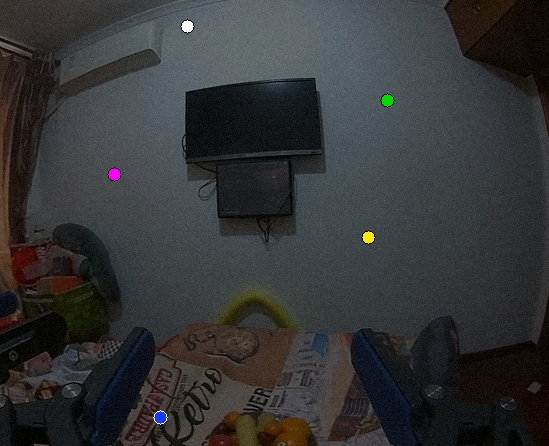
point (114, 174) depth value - 5.2 ft
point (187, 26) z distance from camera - 5.0 ft
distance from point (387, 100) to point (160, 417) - 5.6 ft
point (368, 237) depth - 4.8 ft
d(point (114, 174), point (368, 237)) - 5.1 ft
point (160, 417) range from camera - 1.5 ft
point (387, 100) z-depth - 4.7 ft
